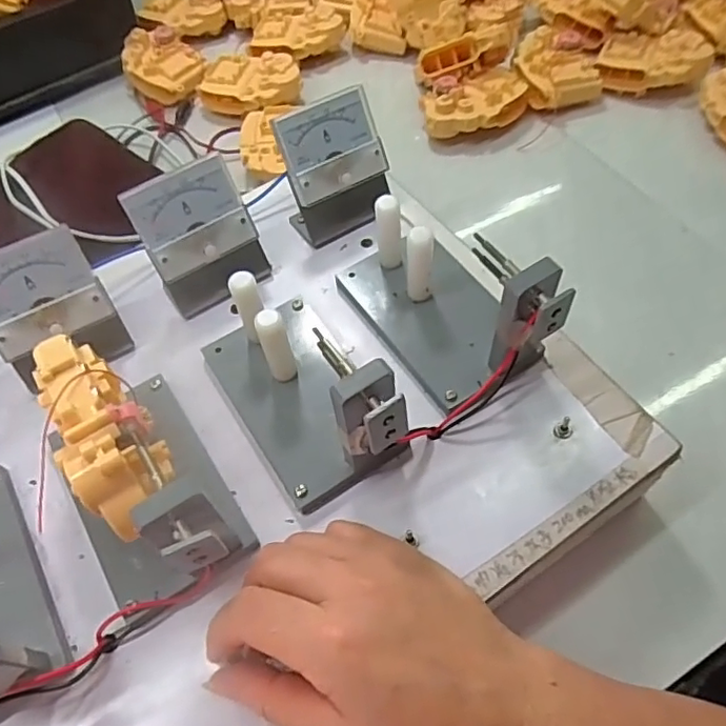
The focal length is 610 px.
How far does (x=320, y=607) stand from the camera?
23.8 centimetres

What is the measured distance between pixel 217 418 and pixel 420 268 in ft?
0.47

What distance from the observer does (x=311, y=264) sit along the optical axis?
40.5 cm

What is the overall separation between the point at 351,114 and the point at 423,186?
0.17 meters

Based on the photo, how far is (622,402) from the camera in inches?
13.13

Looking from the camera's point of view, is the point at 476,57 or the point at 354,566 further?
the point at 476,57

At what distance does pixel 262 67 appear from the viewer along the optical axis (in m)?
0.59

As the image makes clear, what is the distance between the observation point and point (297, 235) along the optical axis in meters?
0.42

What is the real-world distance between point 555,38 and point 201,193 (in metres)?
0.41

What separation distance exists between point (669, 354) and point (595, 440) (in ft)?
0.49

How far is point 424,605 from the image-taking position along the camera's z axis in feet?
0.81

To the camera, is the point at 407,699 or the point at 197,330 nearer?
the point at 407,699

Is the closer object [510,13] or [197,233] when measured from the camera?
[197,233]

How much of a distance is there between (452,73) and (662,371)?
1.083 ft

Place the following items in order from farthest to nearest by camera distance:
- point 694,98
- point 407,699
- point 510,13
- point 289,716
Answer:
point 510,13, point 694,98, point 289,716, point 407,699

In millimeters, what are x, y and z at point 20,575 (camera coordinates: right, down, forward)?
(-166, 103, 294)

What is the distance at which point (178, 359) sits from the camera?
37.0 cm

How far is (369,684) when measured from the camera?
0.22m

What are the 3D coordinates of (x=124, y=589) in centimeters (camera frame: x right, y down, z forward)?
(-11.3, 10.7, 28.7)

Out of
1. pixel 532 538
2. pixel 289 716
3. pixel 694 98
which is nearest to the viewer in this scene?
pixel 289 716

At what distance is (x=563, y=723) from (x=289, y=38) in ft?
2.06

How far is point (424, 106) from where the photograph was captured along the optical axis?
551 millimetres

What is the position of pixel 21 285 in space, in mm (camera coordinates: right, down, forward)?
(-185, -42, 329)
